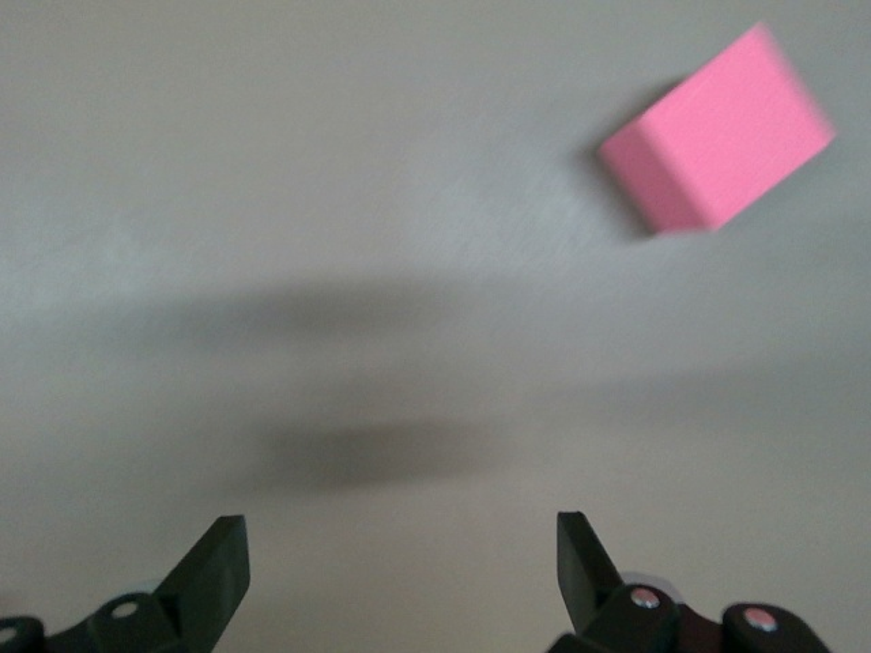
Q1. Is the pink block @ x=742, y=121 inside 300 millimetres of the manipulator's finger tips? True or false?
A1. true

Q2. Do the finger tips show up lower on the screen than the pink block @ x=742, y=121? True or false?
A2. true

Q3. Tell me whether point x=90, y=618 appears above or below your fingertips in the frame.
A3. below

